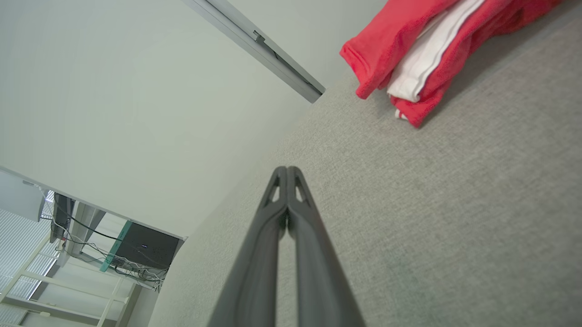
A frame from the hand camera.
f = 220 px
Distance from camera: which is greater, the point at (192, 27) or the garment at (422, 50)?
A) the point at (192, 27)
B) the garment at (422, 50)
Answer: A
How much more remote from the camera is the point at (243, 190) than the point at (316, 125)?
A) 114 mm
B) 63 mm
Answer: A
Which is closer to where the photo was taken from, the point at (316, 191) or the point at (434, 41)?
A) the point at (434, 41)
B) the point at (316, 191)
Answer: A
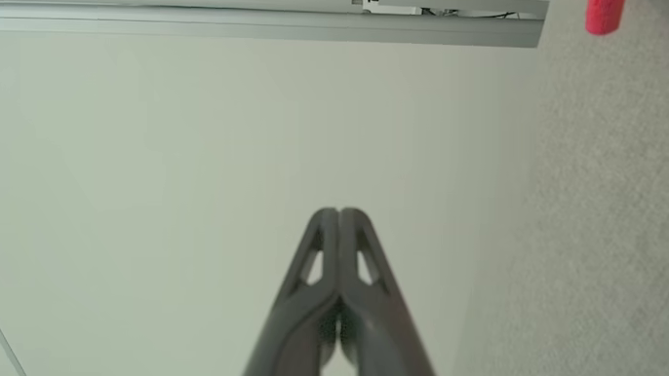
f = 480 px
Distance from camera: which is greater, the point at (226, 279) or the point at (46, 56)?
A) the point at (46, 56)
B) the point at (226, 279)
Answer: B
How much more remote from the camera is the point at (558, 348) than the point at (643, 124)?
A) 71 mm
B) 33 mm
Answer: A
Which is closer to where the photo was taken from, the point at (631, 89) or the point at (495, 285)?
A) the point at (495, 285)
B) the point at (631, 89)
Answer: B
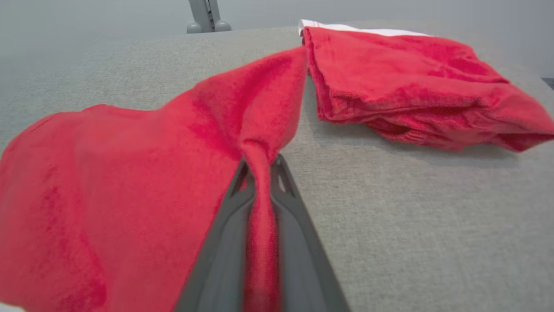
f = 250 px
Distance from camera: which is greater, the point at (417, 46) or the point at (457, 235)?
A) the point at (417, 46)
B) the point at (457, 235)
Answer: A
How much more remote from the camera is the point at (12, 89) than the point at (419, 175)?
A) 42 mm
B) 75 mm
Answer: B
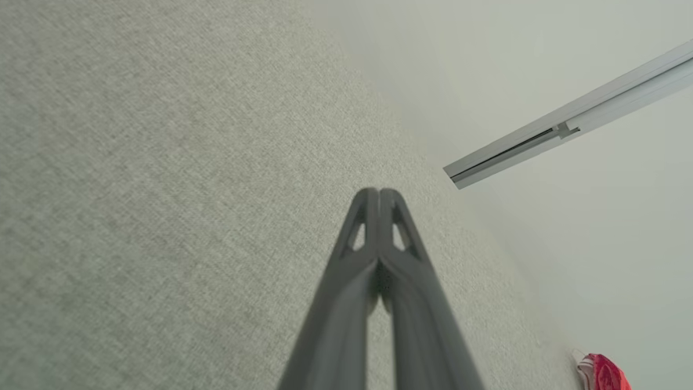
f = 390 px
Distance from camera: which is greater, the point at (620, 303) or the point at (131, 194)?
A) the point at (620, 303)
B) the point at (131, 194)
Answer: A
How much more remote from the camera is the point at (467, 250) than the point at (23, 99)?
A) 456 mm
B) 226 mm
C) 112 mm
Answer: B
